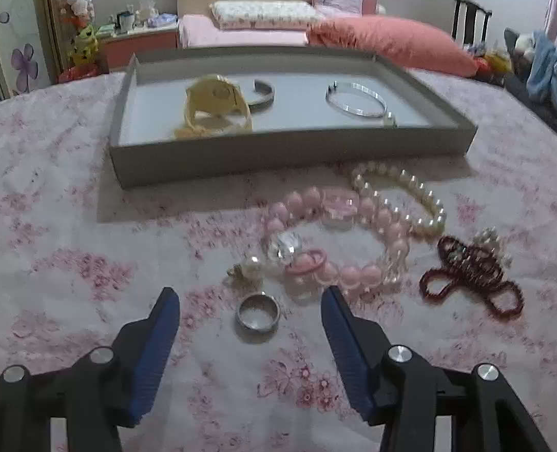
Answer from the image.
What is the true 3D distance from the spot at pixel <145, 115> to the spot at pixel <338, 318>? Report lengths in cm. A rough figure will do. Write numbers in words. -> twenty-six centimetres
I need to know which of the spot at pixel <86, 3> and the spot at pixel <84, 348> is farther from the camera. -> the spot at pixel <86, 3>
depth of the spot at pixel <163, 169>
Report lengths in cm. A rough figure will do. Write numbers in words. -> nineteen centimetres
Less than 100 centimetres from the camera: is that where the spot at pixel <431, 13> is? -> nope
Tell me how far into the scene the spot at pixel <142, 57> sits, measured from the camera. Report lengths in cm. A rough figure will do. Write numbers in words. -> thirty centimetres
